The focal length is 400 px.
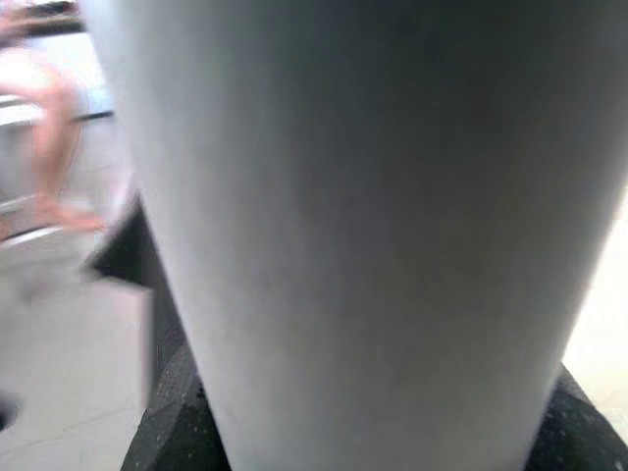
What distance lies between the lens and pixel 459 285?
0.045 m

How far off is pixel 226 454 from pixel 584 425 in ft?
0.182

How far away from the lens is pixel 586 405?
0.204ft

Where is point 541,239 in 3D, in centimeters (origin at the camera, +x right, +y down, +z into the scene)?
(2.6, 0.1, 4.5)

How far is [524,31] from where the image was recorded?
0.113ft

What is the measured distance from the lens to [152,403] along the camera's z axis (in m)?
0.064

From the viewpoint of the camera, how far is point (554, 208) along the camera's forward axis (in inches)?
1.71

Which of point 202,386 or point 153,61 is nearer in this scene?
point 153,61

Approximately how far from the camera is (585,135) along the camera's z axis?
4.1 cm

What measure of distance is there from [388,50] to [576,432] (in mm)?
62

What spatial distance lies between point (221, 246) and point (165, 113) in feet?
0.053

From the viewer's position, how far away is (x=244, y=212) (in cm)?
4.4

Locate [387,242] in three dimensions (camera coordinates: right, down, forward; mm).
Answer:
(8, 2, 42)

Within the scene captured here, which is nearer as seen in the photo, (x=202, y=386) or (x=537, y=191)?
(x=537, y=191)

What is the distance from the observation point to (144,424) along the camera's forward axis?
0.062 m

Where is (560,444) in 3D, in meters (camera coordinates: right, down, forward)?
(0.037, 0.033, 0.060)

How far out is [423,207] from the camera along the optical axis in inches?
1.59

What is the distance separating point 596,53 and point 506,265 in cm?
2.2

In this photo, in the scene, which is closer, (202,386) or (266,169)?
(266,169)

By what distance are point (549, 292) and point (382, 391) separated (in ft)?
0.080
